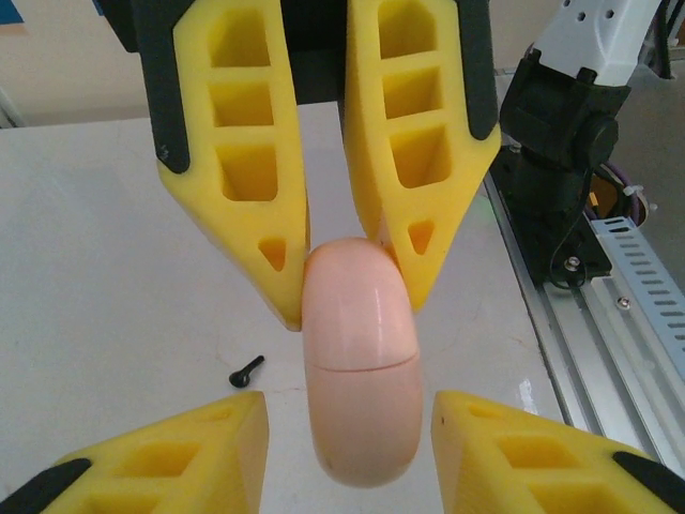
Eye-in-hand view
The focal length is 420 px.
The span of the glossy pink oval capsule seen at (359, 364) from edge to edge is 0.8 in.
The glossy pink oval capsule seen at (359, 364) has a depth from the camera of 2.6 in.
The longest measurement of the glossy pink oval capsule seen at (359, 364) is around 1.7 in.
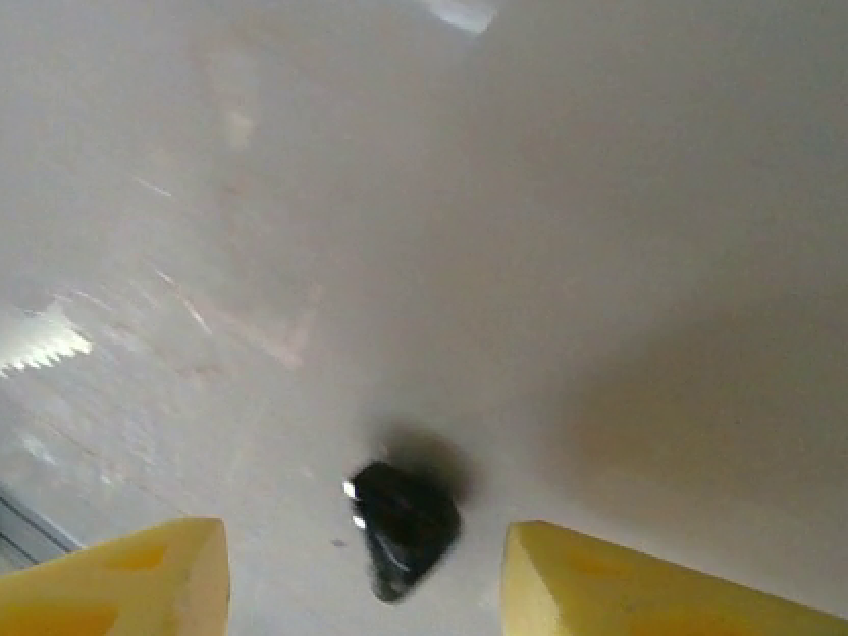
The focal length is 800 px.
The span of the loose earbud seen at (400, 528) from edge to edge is 0.5 in.
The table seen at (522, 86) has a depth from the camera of 2.7 in.
